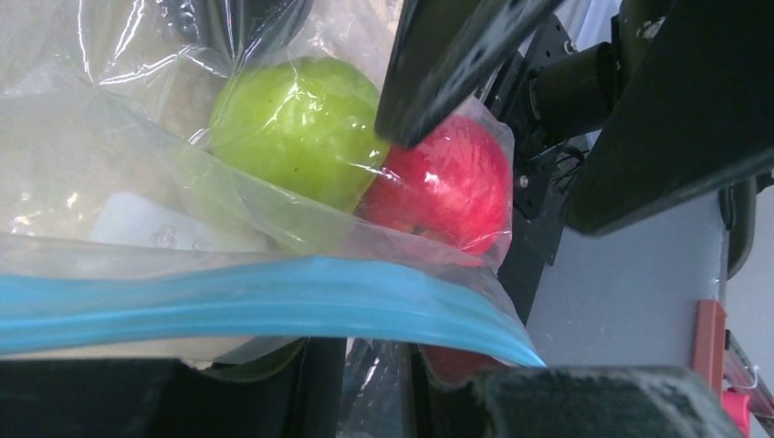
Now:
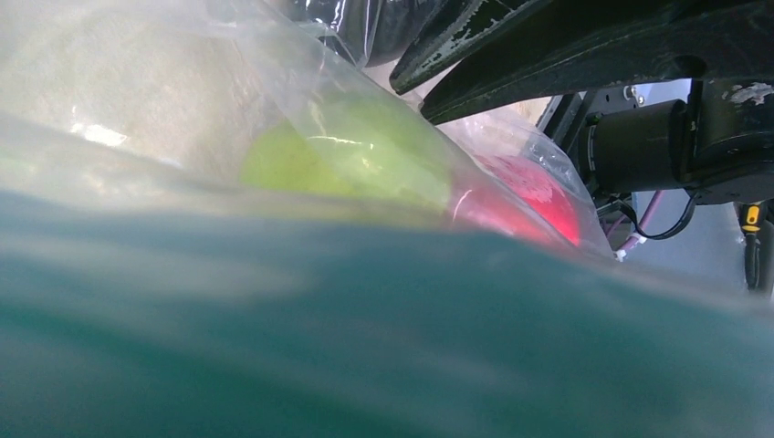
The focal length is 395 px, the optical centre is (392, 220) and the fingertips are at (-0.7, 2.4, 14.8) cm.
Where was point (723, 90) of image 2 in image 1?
[636, 28]
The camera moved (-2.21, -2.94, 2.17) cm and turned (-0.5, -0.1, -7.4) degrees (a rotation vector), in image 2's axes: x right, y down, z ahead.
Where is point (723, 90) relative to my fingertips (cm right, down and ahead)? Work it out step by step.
Same point in image 1: (636, 28)
Lens distortion: small
Corrected for the turn = (636, 28) rotated by (0.5, 0.1, 7.4) degrees = (661, 57)
Shift in x = 661 - 723 = -62 px
Pixels from centre = 661 - 392 = 269 px
Depth = (focal length * move right - pixels from centre * move ahead) / shift = (395 * (-2.21) - 269 * 2.17) / (-62) = (-872.95 - 583.73) / (-62) = -1456.68 / (-62) = 23.5 cm
Right of the camera: about 20.0 cm
Down from the camera: about -7.8 cm
Offset = (right, down, depth) - fingertips = (20.0, -7.8, 23.5) - (-0.7, 2.4, 14.8) = (20.7, -10.2, 8.7) cm
If I closed now, would that point be between the fingertips? no
